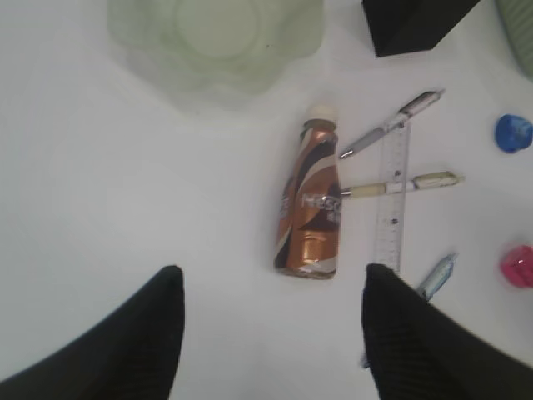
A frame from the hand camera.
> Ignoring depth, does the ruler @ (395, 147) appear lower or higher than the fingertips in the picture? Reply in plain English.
The ruler @ (395, 147) is higher in the picture.
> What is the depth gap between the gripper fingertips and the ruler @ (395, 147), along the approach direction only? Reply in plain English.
0.325 metres or so.
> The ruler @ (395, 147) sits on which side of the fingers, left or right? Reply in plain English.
I'd say right.
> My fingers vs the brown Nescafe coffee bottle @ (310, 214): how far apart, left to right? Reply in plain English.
Probably 0.033 metres right.
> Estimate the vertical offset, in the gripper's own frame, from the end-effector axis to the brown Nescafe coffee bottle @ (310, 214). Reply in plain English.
The gripper should go 0.077 metres down.
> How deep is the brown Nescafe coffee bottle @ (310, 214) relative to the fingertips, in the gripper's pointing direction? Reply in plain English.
0.222 metres along the approach axis.
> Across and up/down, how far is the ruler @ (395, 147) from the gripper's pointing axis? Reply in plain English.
Move the gripper 0.132 metres right and 0.046 metres down.
